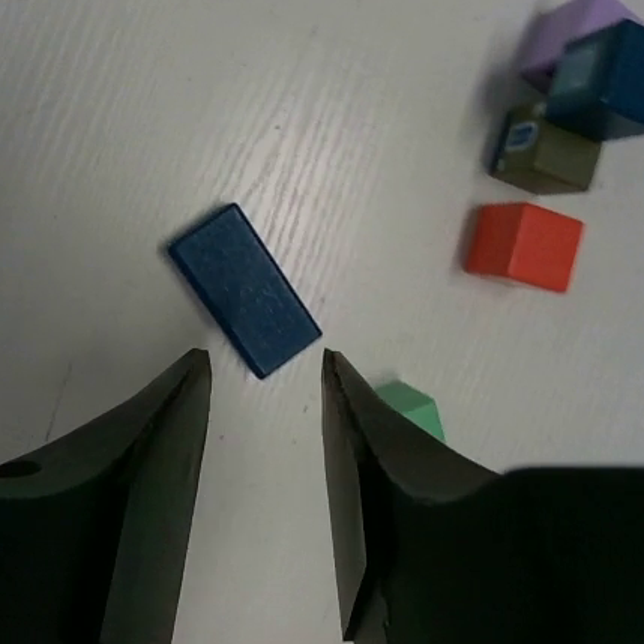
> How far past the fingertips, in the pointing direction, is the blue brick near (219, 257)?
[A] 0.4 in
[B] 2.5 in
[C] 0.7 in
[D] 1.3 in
[B]
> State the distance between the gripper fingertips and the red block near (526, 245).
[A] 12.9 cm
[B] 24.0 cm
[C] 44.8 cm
[A]
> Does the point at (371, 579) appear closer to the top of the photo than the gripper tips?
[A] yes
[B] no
[B]
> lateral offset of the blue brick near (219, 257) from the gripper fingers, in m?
0.019 m to the left
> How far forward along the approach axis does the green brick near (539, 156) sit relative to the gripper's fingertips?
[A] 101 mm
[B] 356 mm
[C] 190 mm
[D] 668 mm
[A]
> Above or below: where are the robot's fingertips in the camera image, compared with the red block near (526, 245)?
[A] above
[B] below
[B]
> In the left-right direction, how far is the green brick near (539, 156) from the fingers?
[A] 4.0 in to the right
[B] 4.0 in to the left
[A]
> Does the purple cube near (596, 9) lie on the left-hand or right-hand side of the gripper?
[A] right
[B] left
[A]
